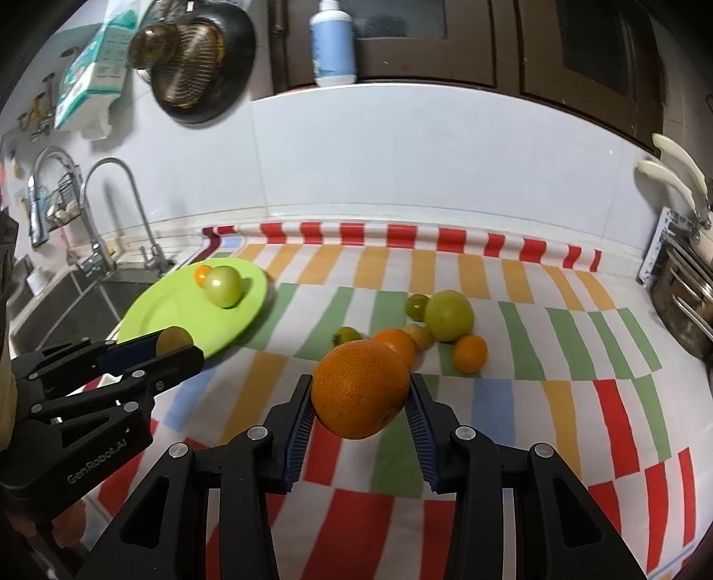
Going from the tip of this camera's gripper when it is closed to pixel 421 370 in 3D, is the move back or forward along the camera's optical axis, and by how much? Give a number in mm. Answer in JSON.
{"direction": "forward", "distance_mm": 107}

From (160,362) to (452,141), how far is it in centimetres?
39.5

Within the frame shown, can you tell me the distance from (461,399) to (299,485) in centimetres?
14.5

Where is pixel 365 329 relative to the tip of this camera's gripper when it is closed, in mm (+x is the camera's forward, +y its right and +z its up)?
(151, 4, 14)

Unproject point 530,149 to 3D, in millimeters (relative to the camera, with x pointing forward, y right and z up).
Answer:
(285, 239, 222)

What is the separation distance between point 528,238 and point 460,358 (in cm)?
26.1

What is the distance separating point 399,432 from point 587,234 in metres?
0.437

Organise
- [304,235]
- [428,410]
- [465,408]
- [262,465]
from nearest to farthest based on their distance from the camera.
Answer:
[262,465] < [428,410] < [465,408] < [304,235]

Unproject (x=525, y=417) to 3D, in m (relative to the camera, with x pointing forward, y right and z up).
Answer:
(0.188, 0.139, -0.093)

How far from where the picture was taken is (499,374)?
22.4 centimetres

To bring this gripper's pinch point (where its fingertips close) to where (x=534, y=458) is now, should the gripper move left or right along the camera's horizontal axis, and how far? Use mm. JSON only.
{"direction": "right", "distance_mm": 48}

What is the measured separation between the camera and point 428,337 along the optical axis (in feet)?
0.808

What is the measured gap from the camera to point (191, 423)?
195 millimetres

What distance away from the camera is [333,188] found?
0.390 meters

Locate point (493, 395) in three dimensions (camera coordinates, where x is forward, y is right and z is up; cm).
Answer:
(20.9, 11.5, -7.6)

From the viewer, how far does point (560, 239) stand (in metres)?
0.347

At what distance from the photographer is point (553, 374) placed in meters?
0.216

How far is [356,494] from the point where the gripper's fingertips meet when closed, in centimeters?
9.4

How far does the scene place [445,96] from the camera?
0.884ft

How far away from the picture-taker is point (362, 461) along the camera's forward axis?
0.574 ft

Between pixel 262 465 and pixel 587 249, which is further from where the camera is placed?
pixel 587 249

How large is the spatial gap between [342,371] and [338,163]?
0.354m

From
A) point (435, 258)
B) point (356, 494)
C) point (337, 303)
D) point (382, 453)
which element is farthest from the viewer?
point (435, 258)

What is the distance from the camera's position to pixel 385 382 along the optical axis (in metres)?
0.096

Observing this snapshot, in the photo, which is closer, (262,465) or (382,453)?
(262,465)

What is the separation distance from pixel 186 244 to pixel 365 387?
560 mm

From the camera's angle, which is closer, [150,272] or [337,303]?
[337,303]
